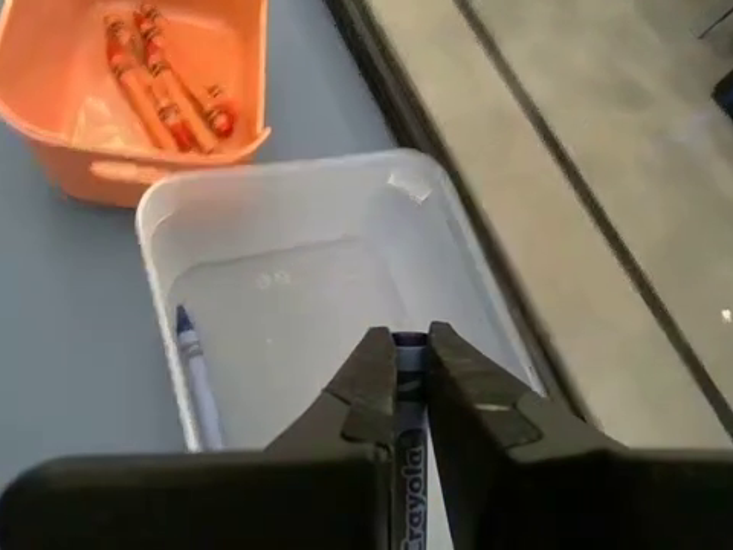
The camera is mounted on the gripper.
Comparing the spot at pixel (38, 207) and the spot at pixel (605, 191), the smaller distance from the camera belongs to the spot at pixel (38, 207).
Comparing the spot at pixel (321, 119) and the spot at pixel (501, 194), the smaller distance from the camera belongs to the spot at pixel (321, 119).
Comparing the spot at pixel (622, 405) and the spot at pixel (437, 260), the smaller distance from the camera belongs to the spot at pixel (437, 260).
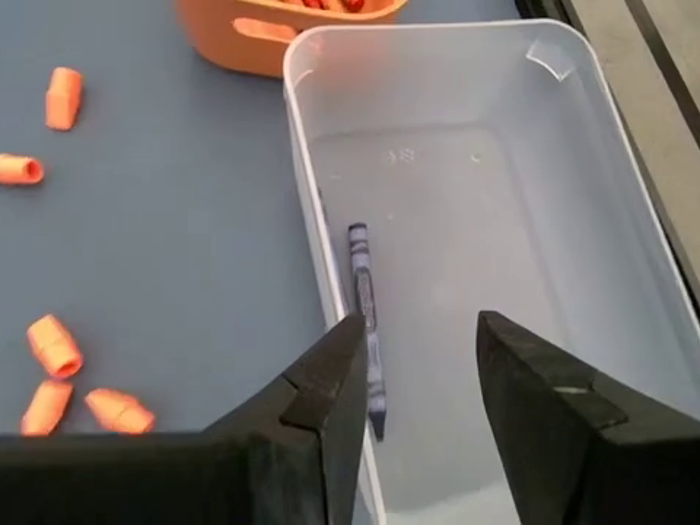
Comparing the spot at pixel (535, 136) and the spot at pixel (325, 441), the smaller distance from the camera belongs to the spot at pixel (325, 441).
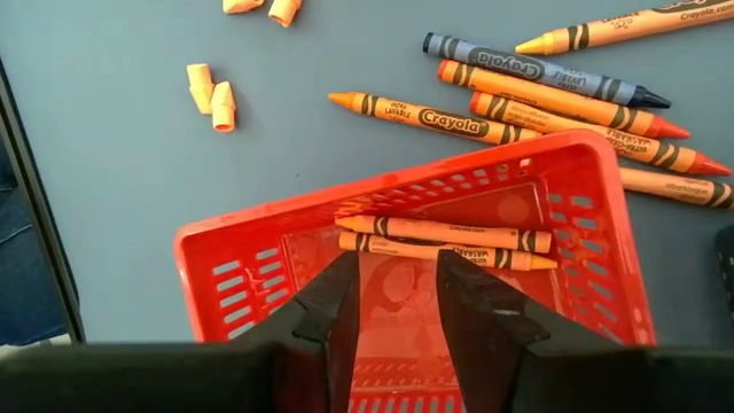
Comparing the red basket @ (396, 321) and the spot at pixel (622, 28), the smaller distance from the camera belongs to the spot at pixel (622, 28).
